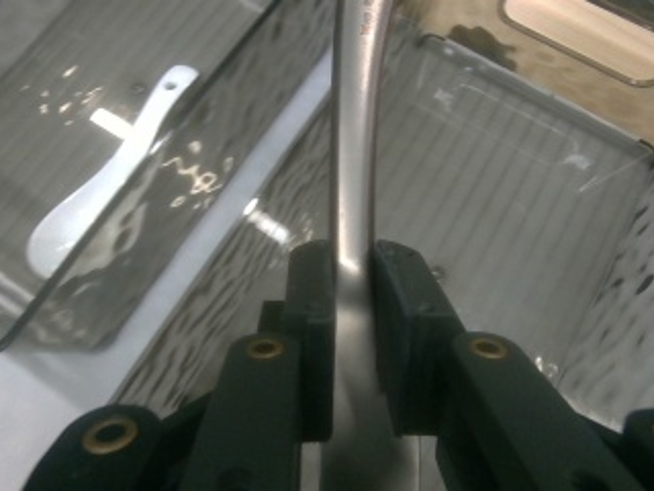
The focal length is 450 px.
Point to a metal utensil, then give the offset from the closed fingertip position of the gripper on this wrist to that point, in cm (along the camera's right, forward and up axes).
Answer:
(350,154), offset (0.0, -2.1, 2.5)

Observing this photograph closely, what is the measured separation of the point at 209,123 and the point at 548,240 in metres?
0.18

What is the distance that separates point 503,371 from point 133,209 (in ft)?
0.48

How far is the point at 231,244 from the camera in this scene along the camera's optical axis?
0.15 meters

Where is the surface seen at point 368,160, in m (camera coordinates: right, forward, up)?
(0.009, 0.091, 0.017)

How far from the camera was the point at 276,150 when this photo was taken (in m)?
0.24

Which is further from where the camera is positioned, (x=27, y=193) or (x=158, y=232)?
(x=27, y=193)

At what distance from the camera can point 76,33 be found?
257 millimetres

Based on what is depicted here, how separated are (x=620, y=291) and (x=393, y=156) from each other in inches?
5.02

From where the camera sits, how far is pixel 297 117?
0.25 m

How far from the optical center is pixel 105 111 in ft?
0.80

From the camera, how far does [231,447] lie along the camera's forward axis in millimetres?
49

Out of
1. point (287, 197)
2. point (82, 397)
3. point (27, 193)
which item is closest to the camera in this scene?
point (287, 197)

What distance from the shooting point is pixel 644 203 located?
23.6cm

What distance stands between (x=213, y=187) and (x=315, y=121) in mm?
77

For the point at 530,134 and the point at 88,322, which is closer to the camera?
the point at 88,322

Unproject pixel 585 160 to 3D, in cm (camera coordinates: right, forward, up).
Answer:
(14.2, 24.8, 4.7)

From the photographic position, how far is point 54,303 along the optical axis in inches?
6.00
